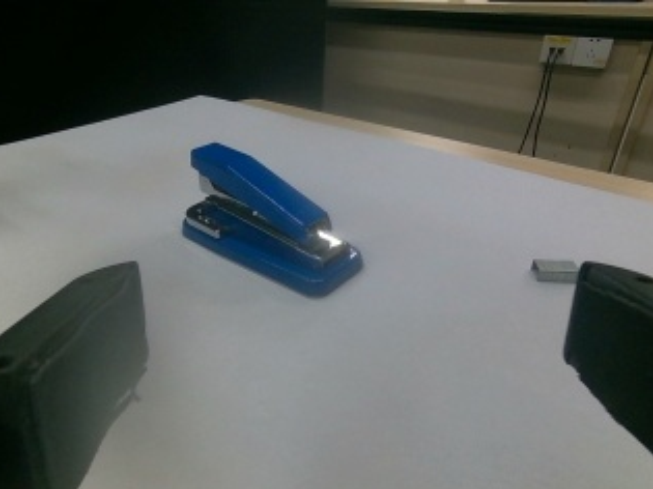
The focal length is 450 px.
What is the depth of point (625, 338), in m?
0.076
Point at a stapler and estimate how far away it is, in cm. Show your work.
Position in the image: (256, 222)
Endpoints: (248, 266), (289, 184)
Span in the image = sqrt((289 - 248)^2 + (266 - 184)^2) = 92 px
Real span ≈ 5.7 cm
Distance = focal length * real span / span in the image = 450 * 5.7 / 92 = 27.9 cm
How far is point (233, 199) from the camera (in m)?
0.307
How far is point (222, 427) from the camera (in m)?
0.188
